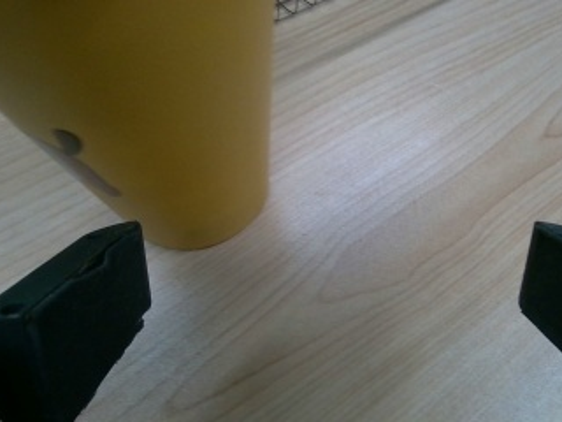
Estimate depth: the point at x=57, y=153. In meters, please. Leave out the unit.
0.091

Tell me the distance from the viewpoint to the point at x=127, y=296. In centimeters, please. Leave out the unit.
7.9

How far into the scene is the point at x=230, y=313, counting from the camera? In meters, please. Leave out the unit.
0.134

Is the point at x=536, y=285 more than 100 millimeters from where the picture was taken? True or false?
false

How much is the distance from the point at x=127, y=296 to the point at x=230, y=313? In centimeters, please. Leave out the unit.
6.0

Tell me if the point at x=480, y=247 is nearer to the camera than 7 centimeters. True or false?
false

